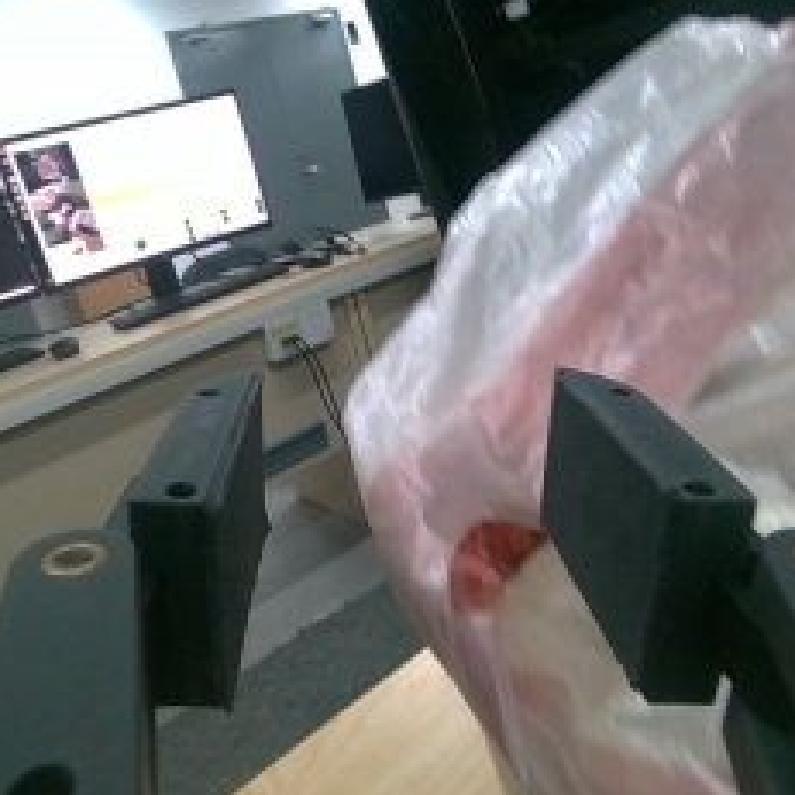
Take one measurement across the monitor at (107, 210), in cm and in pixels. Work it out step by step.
True span ≈ 59.0 cm
Edge pixels: (23, 229), (258, 178)
Apparent span = √((258 − 23)² + (229 − 178)²) = 240 px
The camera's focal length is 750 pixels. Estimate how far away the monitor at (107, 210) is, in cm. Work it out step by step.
Depth = focal length × true span / apparent span = 750 × 59.0 / 240 = 184.4 cm
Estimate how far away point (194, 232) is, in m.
1.867
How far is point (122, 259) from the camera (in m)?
1.786
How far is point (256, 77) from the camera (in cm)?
481.5
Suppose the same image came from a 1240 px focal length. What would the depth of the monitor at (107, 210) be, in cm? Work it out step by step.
Depth = focal length × true span / apparent span = 1240 × 59.0 / 240 = 304.8 cm
